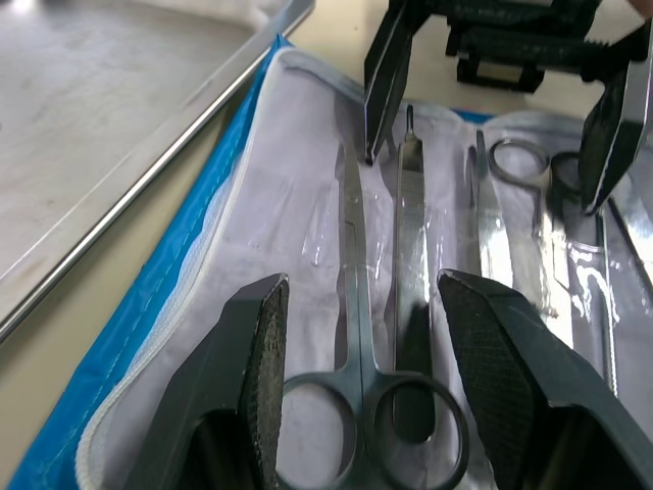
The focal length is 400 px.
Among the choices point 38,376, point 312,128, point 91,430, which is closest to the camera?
point 91,430

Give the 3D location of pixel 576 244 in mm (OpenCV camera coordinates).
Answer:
(81, 0, 129)

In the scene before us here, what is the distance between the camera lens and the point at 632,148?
124 millimetres

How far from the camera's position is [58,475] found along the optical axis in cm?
7.6

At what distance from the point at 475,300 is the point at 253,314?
0.142 feet

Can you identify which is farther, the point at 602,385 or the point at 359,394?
the point at 359,394

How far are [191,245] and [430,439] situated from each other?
7.9 centimetres

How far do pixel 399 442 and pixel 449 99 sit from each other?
0.150m

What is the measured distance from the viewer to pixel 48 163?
0.152 m

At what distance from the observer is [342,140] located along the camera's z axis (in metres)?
0.154

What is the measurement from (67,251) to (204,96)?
7.3 cm

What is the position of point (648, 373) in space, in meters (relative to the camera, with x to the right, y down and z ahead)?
(0.085, 0.034, 0.104)

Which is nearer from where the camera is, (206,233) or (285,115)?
(206,233)

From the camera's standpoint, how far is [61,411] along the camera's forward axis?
83 mm

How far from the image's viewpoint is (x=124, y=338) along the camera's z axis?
0.095m

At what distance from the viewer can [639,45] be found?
0.444 ft

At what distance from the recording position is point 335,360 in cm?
10.2

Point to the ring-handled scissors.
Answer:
(359, 336)
